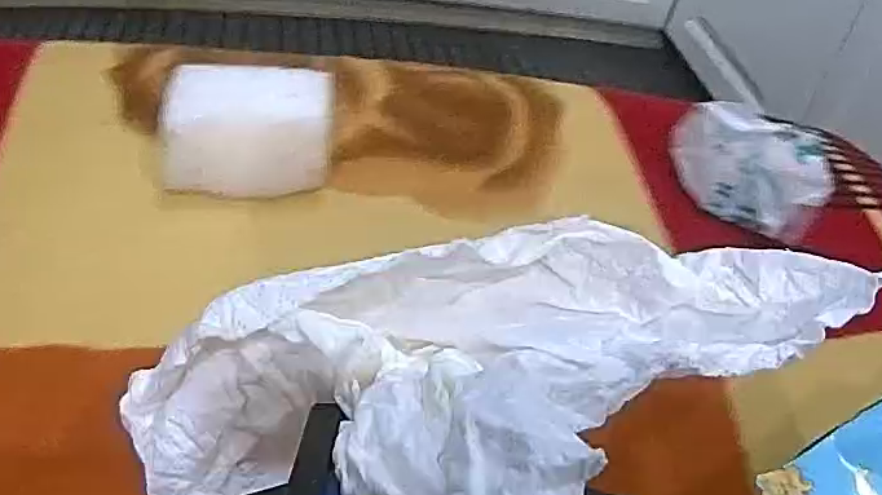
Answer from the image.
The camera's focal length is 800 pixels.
In standard pixel coordinates, does the crumpled white tissue have a smaller x-coordinate than the white foam block near <247, 145>?
A. yes B. no
Answer:
B
If the image were mirrored left to right before planning, on which side, right or left, would the white foam block near <247, 145> appear?
A. left B. right
Answer:
B
If y grows downward from the top of the photo, does the white foam block near <247, 145> have a bigger y than the crumpled white tissue?
A. no B. yes
Answer:
A
With y measured upward from the image's bottom edge, which of the crumpled white tissue or the white foam block near <247, 145> comes first when sorting by y ascending?
A. the white foam block B. the crumpled white tissue
Answer:
B
For a time-of-flight sensor at the lens, would the white foam block near <247, 145> or the crumpled white tissue return its echo later? Pick the white foam block near <247, 145> or the crumpled white tissue.
A. the white foam block B. the crumpled white tissue
Answer:
A
